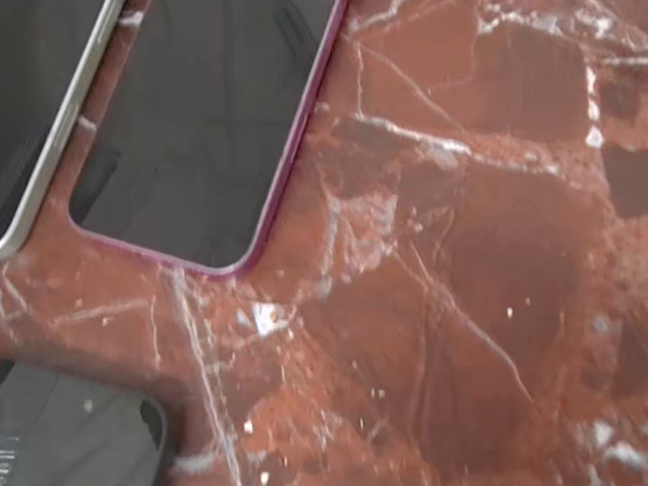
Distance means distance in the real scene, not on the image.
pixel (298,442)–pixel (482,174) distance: 3.9 inches
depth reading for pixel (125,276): 8.5 inches
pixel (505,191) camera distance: 7.6 inches
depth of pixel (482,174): 7.8 inches
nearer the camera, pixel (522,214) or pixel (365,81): Pixel (522,214)
